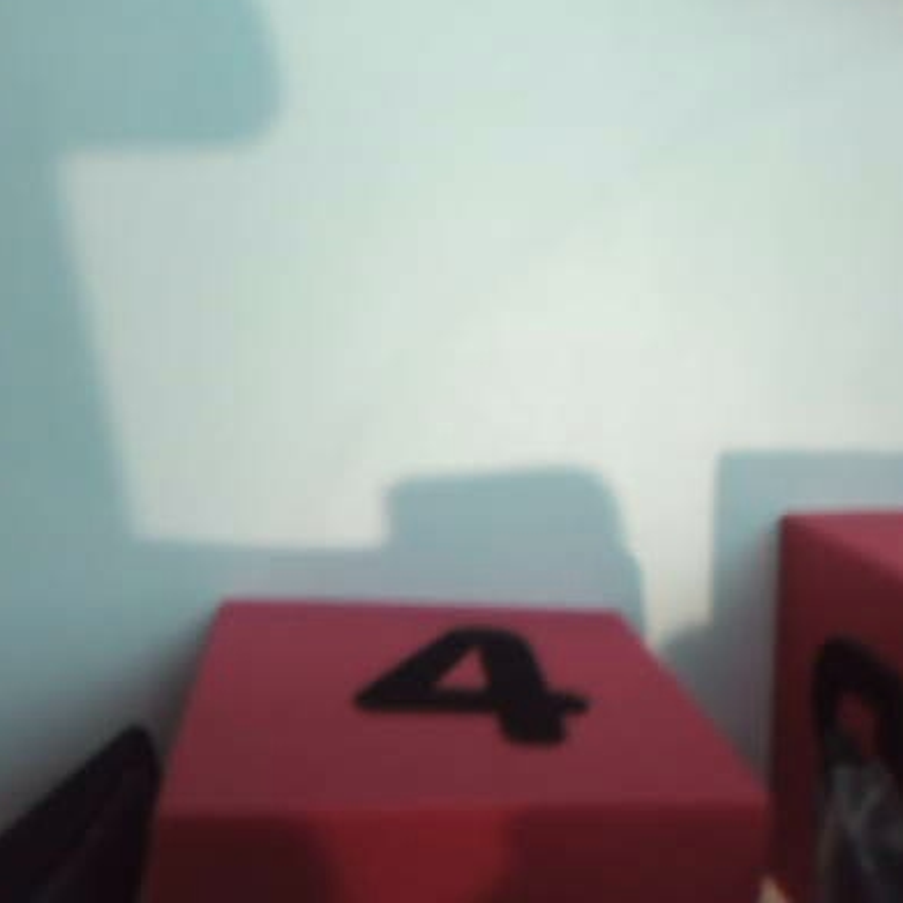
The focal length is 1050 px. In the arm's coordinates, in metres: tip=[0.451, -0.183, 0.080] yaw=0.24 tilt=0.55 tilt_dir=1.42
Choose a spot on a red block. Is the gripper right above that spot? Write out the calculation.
Red block: pixel (372, 754)
Where the gripper would land: (483, 771)
Offset right in the picture ≈ -0.010 m
Offset up in the picture ≈ 0.004 m
Picture right, in the arm's axes = (cos(yaw), sin(yaw)) = (cos(0.24), sin(0.24)) = (0.971, 0.238)
Picture up, in the arm's axes = (-sin(yaw), cos(yaw)) = (-0.238, 0.971)
Move = offset right × picture right + offset up × picture up = -0.010 × (0.971, 0.238) + 0.004 × (-0.238, 0.971) = (-0.011, 0.002) m
New position = tip + move = (0.451, -0.183) + (-0.011, 0.002) = (0.440, -0.181) m
Length of the move = √((-0.011)² + 0.002²) = 0.011 m
Lined up (within 0.02 m)? 0.011 < 0.02, so yes
